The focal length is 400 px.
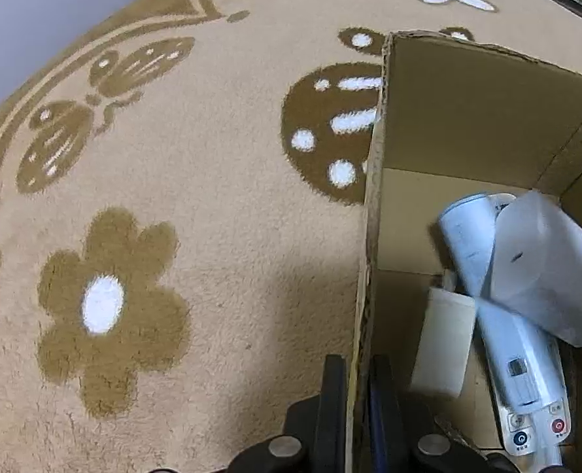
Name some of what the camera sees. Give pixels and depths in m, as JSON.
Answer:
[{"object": "translucent container", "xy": [550, 268], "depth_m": 0.143}, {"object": "cardboard box", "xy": [491, 111], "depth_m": 0.183}, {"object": "small cream box", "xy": [445, 343], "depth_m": 0.161}, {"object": "beige carpet", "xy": [112, 150], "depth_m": 0.280}]

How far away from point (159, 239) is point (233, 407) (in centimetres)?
10.9

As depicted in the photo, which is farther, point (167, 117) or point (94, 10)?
point (94, 10)

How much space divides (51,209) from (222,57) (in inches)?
7.12

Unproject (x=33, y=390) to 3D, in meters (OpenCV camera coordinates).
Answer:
(-0.166, 0.091, 0.202)

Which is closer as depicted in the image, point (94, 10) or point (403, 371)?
point (403, 371)

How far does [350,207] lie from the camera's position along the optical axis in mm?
236

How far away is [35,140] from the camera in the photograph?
306 mm

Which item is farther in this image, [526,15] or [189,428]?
[526,15]

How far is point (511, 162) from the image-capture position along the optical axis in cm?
21.4

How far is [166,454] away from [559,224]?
22.5 cm

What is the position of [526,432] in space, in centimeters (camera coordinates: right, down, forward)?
(11.8, 10.1, 16.4)

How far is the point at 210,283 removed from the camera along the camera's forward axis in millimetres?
223

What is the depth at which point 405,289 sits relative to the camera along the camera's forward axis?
21.3cm

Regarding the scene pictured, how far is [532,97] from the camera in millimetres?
166

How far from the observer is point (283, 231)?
0.233 metres

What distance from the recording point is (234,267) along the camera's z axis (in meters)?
0.226

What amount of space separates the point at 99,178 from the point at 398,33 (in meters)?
0.221
